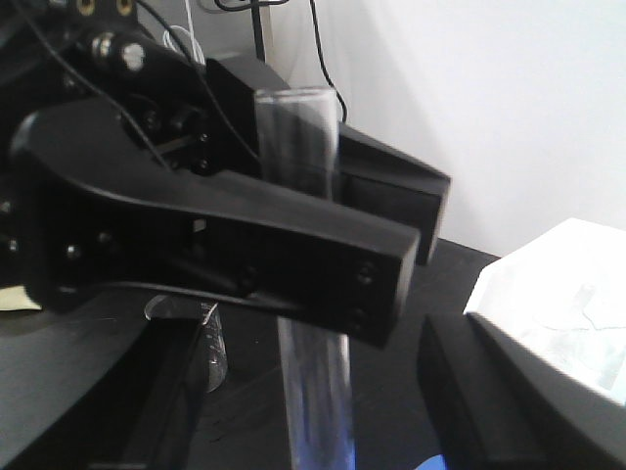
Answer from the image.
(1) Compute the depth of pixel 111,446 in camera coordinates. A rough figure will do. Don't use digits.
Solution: Seven centimetres
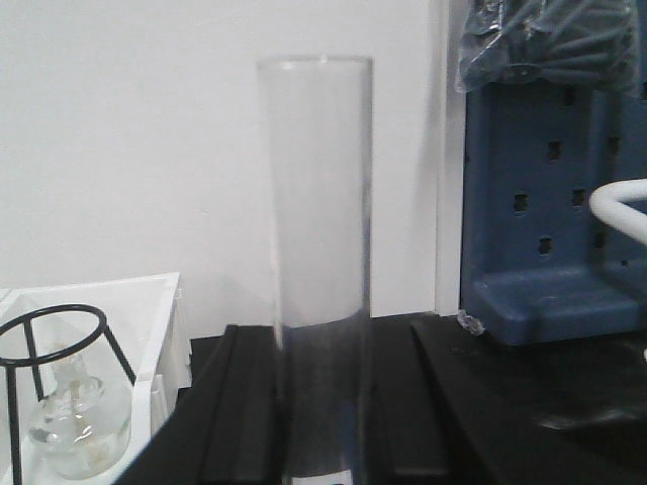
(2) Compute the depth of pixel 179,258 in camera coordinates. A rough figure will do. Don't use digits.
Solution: Fifty-seven centimetres
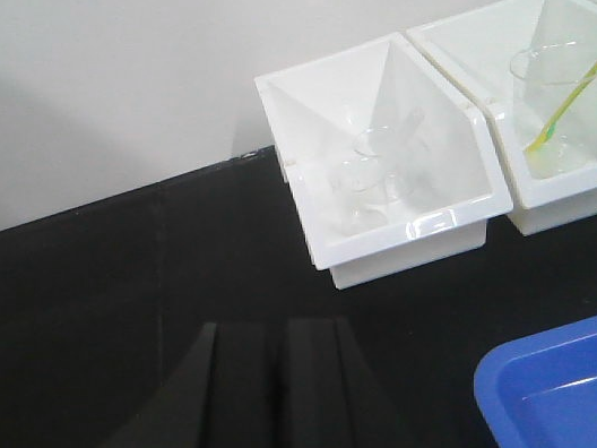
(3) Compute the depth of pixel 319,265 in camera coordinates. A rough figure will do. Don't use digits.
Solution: Forty-three centimetres
